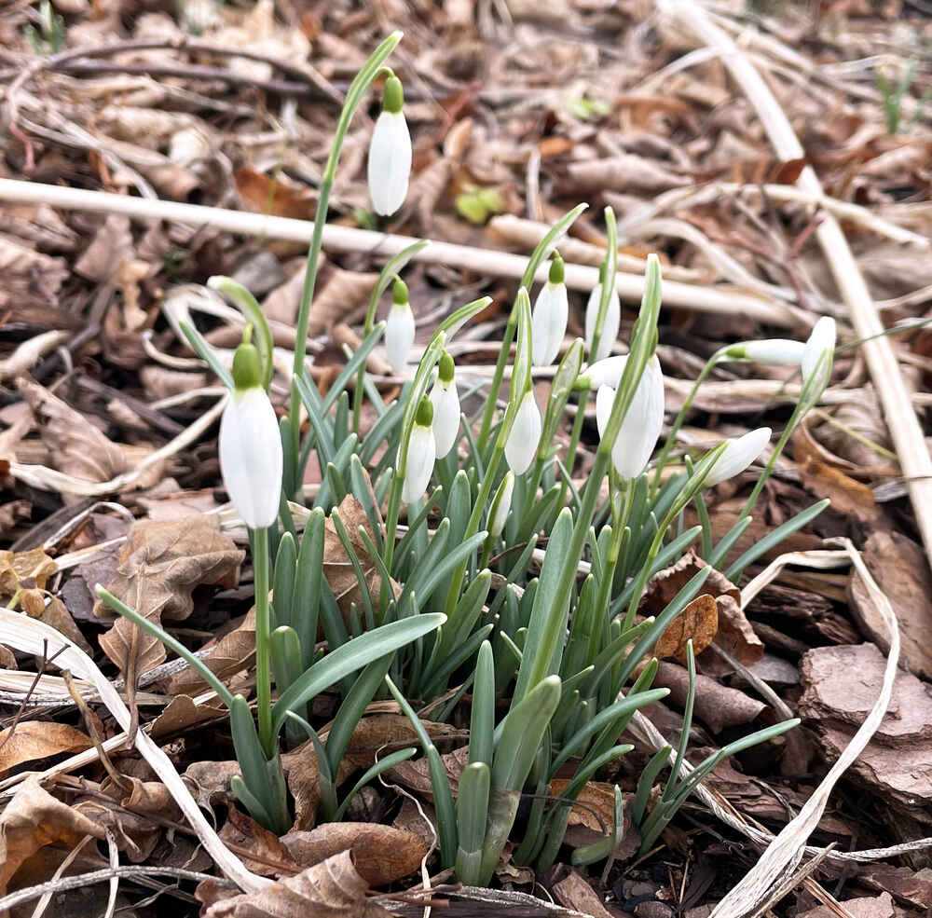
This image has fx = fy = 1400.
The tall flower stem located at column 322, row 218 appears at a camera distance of 27.1 cm.
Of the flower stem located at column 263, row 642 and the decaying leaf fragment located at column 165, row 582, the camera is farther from the decaying leaf fragment.
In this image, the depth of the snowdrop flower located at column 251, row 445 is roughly 20.6 cm.
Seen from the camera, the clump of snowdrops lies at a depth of 24.7 cm.
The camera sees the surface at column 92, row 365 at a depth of 40.5 cm.
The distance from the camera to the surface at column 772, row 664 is 31.5 cm.
